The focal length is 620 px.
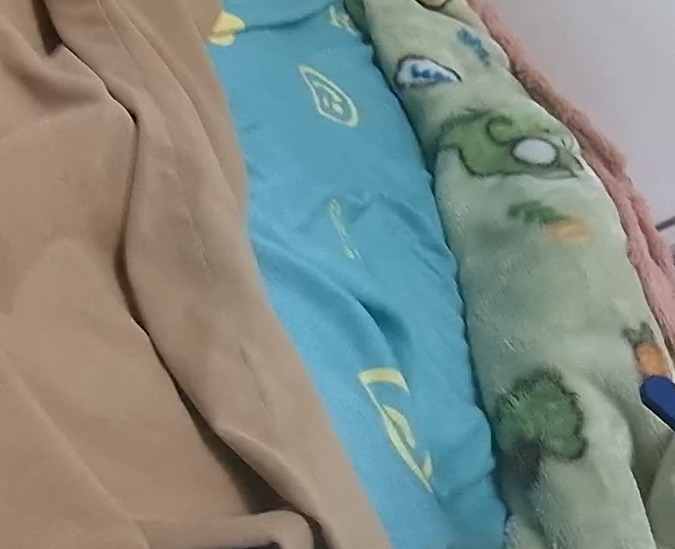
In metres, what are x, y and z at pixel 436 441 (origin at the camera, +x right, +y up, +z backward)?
(0.062, -0.102, -0.369)

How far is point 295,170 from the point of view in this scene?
1.202 ft

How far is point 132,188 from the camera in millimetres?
196

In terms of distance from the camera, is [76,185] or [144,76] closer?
[76,185]

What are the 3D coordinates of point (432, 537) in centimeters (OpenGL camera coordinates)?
(4.5, -12.1, -26.8)

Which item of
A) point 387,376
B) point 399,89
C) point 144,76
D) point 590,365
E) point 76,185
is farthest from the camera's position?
point 399,89

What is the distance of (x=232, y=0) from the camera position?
1.445 feet

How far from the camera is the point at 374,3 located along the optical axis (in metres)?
0.711

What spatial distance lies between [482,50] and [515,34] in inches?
15.22

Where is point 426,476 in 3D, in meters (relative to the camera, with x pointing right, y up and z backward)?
(0.047, -0.105, -0.309)

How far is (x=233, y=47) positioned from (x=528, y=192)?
308mm

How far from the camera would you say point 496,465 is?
1.354ft

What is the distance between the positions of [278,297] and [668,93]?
87.7cm

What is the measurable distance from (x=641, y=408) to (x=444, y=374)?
0.147 metres

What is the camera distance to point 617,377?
1.335 feet

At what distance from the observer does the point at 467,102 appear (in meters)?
0.654

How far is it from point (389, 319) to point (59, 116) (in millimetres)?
214

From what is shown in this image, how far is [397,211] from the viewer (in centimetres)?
50.6

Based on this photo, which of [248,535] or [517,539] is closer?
[248,535]

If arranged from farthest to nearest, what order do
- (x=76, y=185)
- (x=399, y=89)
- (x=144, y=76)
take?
1. (x=399, y=89)
2. (x=144, y=76)
3. (x=76, y=185)

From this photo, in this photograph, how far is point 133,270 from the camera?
191 millimetres

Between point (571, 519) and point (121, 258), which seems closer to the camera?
point (121, 258)

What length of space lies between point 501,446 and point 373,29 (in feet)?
1.690
